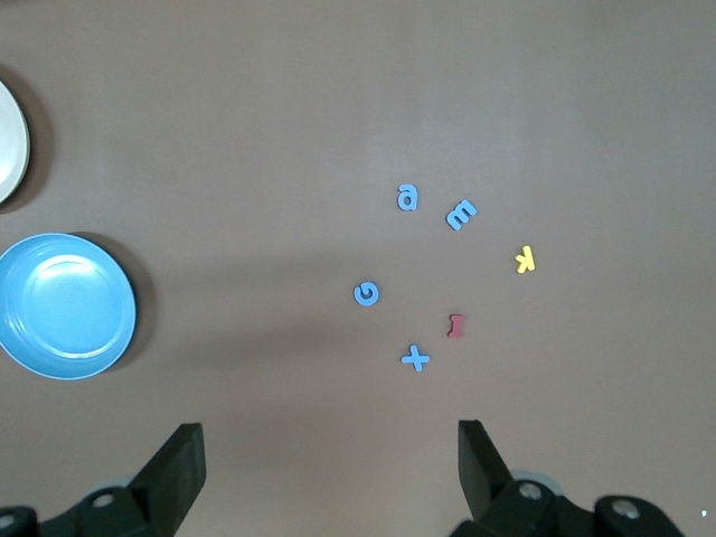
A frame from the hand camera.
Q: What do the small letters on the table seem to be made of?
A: Plastic or foam
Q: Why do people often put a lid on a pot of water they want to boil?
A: The lid keeps heat in, so the water boils sooner.
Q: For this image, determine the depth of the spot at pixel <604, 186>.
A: approximately 0.560 meters
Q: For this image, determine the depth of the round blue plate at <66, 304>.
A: approximately 0.585 meters
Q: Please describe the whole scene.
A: A plain grey-brown surface is seen from above, with a few small colored letters and a plus-shaped piece scattered near the middle. Two round dishes, one blue and one white, sit at the left side, with the white one partly out of view. Two black gripper fingers reach in from the bottom edge.
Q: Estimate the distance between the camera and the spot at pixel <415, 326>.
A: approximately 0.588 meters
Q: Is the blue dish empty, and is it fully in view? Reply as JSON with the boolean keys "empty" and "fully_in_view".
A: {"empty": true, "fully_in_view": false}
